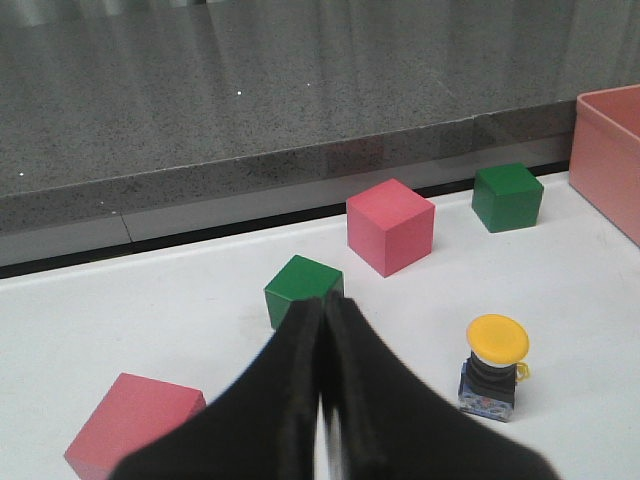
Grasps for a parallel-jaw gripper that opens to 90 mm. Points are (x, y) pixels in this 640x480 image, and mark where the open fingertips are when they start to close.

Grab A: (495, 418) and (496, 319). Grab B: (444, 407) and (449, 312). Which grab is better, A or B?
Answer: A

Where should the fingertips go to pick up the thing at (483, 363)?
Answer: [[447, 350], [540, 377]]

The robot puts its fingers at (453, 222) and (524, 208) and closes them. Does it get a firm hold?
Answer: No

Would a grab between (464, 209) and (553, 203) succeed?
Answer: Yes

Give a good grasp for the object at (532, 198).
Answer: [[466, 211], [544, 195]]

